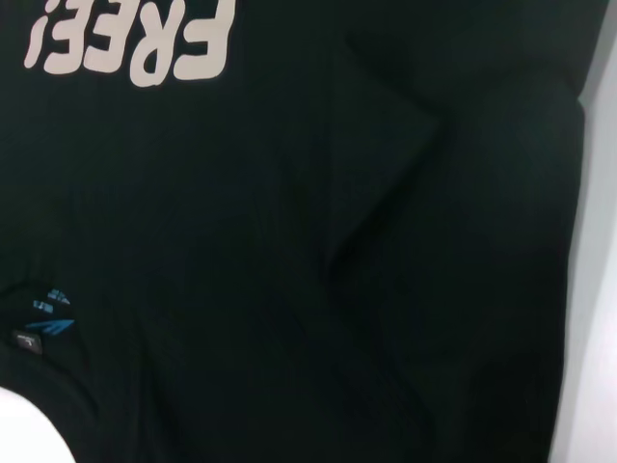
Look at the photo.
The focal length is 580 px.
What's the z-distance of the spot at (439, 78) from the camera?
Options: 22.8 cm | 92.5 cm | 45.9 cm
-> 22.8 cm
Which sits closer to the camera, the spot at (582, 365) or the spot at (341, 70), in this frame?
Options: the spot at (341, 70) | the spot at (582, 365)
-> the spot at (582, 365)
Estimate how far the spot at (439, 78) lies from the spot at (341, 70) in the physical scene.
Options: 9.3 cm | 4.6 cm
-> 4.6 cm
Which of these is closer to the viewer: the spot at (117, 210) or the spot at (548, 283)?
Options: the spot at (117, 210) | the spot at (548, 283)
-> the spot at (548, 283)
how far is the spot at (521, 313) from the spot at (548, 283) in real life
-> 1.3 cm.
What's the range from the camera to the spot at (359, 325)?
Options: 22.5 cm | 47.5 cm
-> 22.5 cm
